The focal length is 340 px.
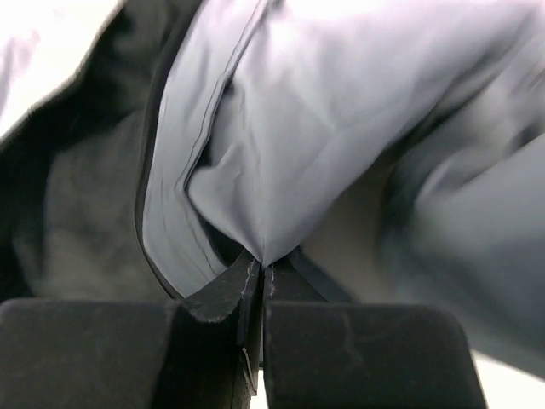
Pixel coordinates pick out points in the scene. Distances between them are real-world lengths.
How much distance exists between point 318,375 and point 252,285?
0.208 ft

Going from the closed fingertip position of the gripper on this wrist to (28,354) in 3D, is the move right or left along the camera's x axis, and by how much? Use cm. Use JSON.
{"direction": "left", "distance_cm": 1.8}

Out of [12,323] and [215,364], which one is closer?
[12,323]

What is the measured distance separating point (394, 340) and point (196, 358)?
0.025 meters

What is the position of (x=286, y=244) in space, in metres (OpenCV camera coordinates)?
(0.003, 0.016, 0.129)

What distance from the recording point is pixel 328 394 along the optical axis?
2.9 centimetres

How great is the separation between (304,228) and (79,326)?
109 millimetres

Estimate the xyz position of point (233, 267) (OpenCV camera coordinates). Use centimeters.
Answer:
(-1.4, 2.0, 10.5)

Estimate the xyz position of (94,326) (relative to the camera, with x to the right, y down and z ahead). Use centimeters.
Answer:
(-1.8, 1.2, 3.2)

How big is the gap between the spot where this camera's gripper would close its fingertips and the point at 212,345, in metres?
0.100

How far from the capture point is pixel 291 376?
30 mm

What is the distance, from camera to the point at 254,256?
4.61 inches

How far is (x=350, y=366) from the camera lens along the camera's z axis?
0.030 metres

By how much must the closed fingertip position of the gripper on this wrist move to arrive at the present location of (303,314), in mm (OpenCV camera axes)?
(8, -7, -116)

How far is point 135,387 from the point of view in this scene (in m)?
0.029

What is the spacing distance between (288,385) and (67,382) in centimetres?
2.0

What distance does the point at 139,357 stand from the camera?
0.031 metres

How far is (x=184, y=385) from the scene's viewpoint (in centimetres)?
3.8

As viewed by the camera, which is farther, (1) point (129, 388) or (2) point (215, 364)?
(2) point (215, 364)

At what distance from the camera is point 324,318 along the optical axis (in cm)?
3.3

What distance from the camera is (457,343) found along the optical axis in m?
0.032
